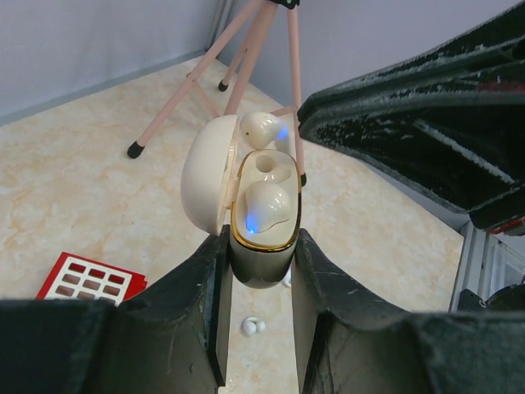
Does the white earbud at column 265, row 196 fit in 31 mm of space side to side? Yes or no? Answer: Yes
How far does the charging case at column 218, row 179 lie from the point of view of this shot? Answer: ~114 mm
